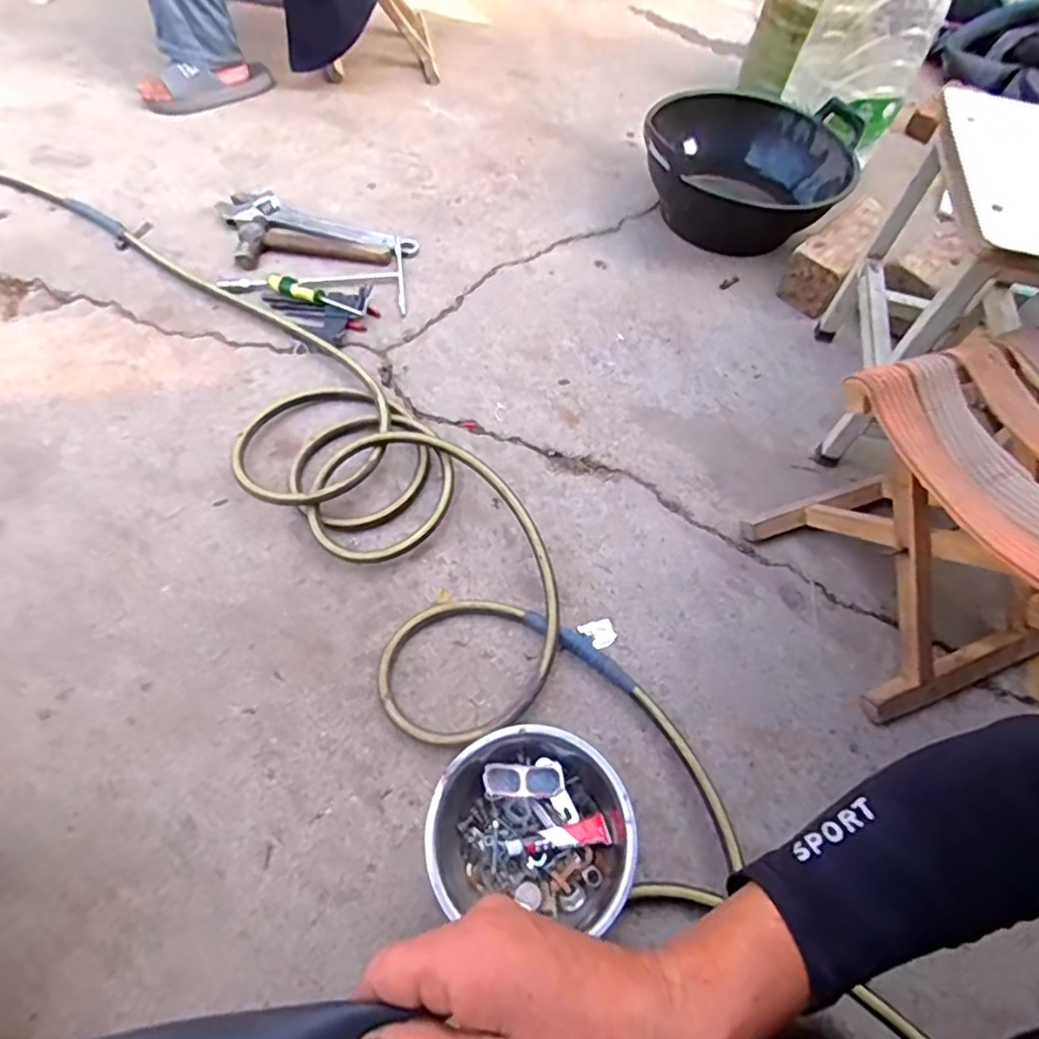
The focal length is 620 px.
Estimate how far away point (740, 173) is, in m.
1.048
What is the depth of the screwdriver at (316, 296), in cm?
96.9
